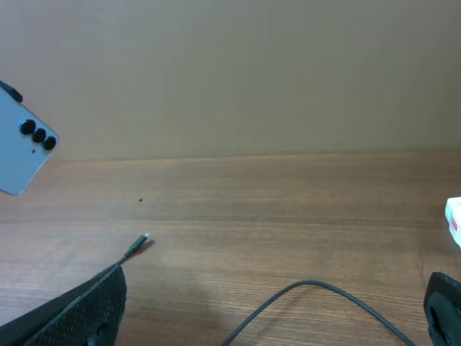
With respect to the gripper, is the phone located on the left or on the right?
I'd say left.
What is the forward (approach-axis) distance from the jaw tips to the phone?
About 177mm along the axis.
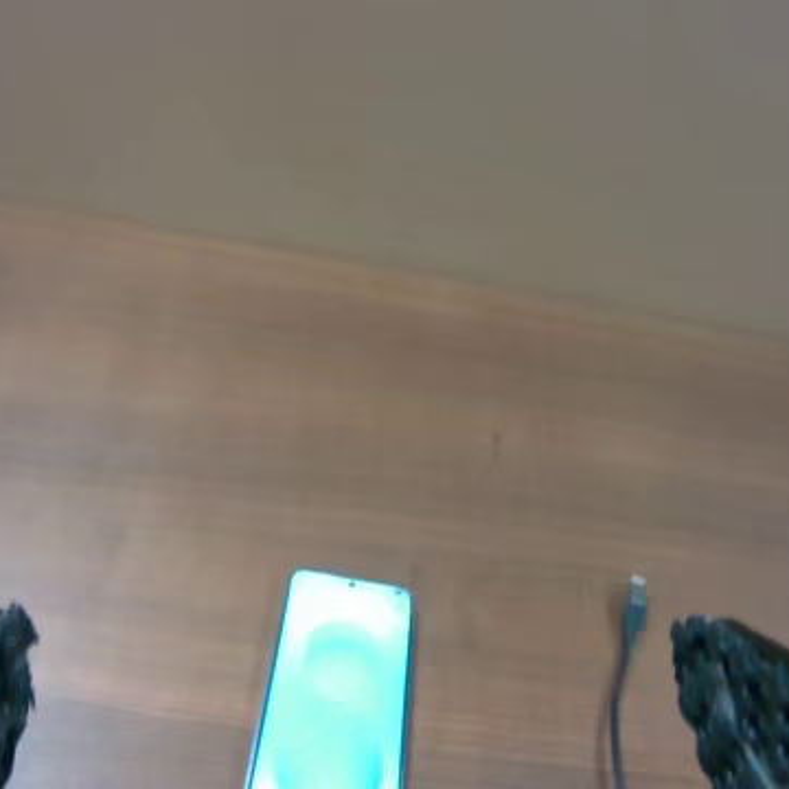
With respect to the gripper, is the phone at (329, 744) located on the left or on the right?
I'd say left.
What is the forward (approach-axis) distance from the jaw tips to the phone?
About 155mm along the axis.
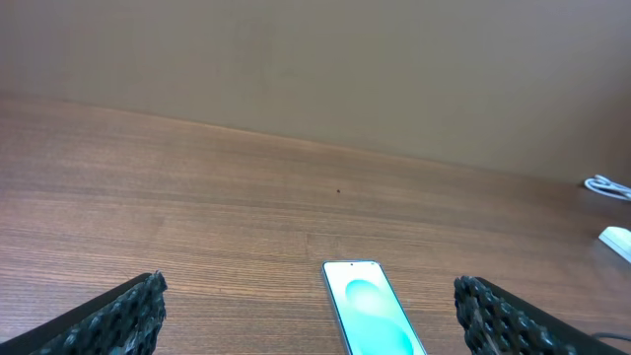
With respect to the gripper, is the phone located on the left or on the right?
I'd say right.
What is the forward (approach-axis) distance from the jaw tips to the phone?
About 125mm along the axis.
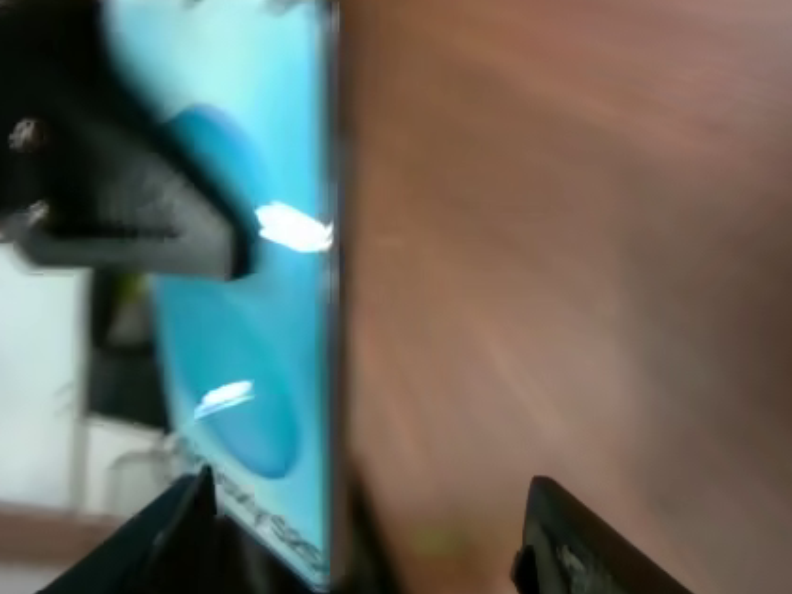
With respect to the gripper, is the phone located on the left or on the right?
I'd say left.
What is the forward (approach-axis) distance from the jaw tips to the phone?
About 57mm along the axis.
